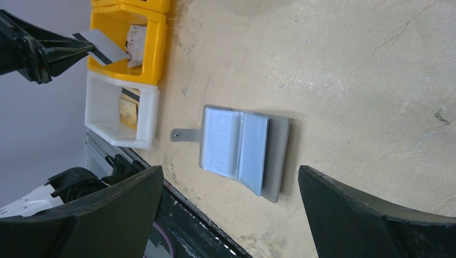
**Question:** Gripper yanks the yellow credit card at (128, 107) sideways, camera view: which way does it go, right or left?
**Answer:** right

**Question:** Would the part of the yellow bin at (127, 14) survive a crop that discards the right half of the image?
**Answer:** yes

